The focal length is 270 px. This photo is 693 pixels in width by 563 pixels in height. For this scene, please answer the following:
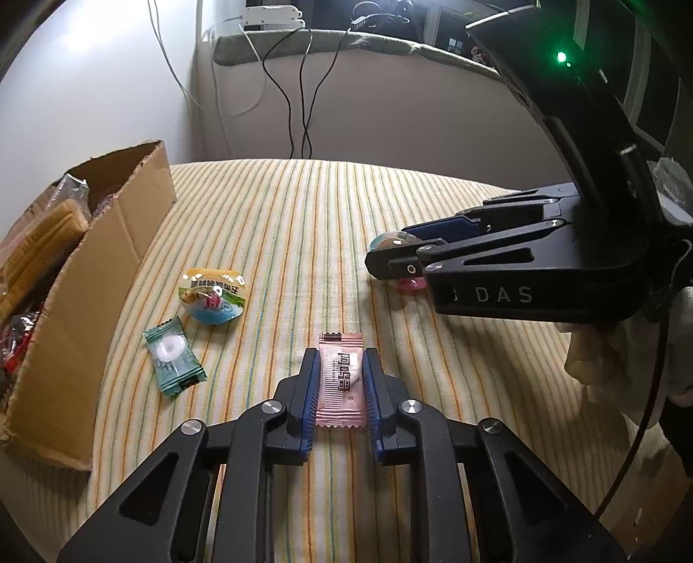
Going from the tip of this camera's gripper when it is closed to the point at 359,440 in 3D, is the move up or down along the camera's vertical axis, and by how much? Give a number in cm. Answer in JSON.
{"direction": "down", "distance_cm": 3.5}

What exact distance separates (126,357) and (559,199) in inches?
9.90

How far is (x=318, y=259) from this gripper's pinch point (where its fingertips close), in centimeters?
7.4

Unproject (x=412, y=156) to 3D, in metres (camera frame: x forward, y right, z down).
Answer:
(0.556, 0.171, -0.305)

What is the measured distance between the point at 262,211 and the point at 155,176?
101 millimetres

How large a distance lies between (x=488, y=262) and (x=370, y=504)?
4.22 inches

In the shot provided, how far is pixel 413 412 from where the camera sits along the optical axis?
0.073 m

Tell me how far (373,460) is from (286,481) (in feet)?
0.128

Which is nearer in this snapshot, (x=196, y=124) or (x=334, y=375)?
(x=334, y=375)

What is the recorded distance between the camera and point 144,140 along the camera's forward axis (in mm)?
314

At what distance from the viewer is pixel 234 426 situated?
7.0 centimetres

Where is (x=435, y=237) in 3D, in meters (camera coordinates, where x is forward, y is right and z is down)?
(0.163, 0.062, -0.031)

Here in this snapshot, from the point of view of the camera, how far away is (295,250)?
183mm

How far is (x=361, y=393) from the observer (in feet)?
0.364

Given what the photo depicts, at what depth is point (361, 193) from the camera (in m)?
0.242

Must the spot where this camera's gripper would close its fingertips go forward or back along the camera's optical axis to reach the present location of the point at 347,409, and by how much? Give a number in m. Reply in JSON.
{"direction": "back", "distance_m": 0.024}

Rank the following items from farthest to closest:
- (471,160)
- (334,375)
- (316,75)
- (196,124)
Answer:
1. (471,160)
2. (196,124)
3. (316,75)
4. (334,375)

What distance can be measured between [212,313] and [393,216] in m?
0.165

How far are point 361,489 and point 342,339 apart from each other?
0.076 metres

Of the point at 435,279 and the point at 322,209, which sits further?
the point at 322,209

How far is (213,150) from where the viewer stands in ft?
1.783

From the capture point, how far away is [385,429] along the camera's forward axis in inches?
2.77

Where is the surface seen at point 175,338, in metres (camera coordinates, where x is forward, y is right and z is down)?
(0.124, -0.090, 0.029)

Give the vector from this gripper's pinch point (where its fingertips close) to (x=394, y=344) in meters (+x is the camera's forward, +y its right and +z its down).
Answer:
(0.011, 0.030, -0.003)

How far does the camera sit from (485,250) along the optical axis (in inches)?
3.43

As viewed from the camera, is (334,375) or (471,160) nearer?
(334,375)

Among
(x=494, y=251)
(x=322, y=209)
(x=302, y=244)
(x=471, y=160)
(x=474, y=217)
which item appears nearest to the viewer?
(x=494, y=251)
